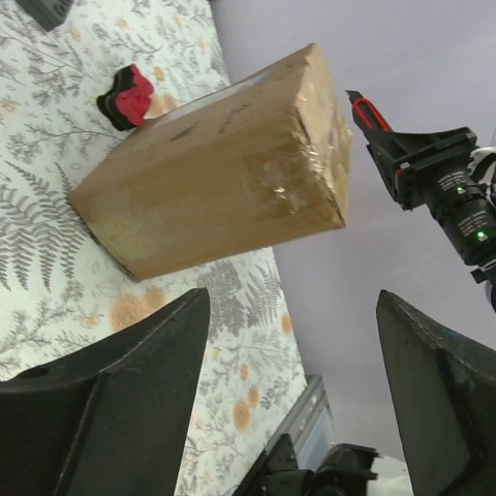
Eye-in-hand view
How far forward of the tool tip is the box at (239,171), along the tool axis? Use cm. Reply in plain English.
That'd be 15.3 cm.
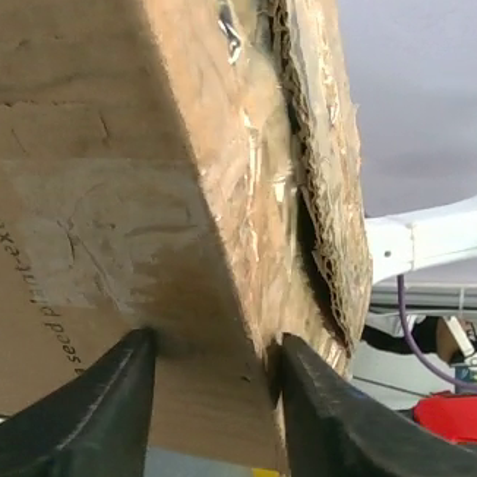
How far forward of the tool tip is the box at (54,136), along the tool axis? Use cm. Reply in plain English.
That'd be 0.8 cm.
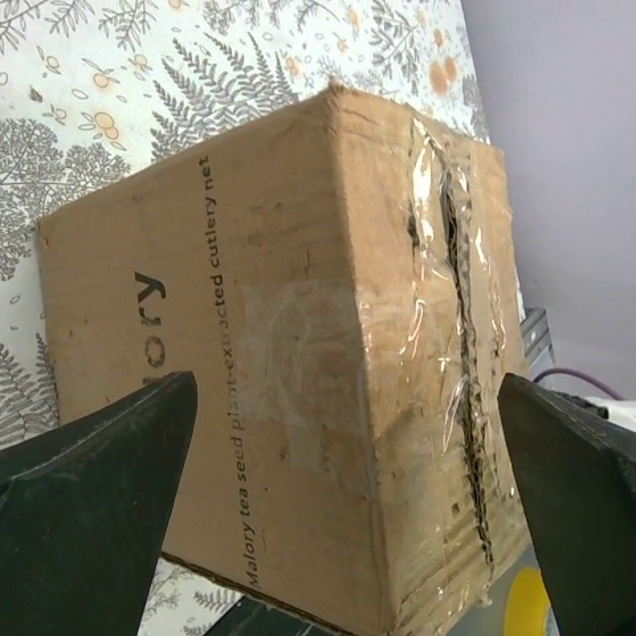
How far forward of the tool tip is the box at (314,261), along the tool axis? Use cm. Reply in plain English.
That'd be 2.4 cm.
